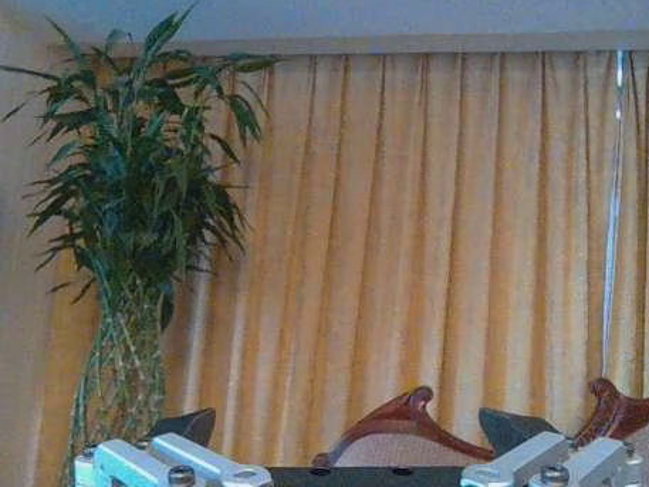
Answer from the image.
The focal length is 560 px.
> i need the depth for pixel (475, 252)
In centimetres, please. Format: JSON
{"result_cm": 239}
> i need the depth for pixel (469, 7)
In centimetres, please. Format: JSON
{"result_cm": 213}
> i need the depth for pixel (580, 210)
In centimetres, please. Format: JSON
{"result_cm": 233}
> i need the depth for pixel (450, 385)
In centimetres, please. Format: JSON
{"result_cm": 231}
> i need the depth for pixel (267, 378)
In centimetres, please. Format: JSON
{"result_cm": 246}
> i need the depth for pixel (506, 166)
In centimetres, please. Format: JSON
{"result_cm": 244}
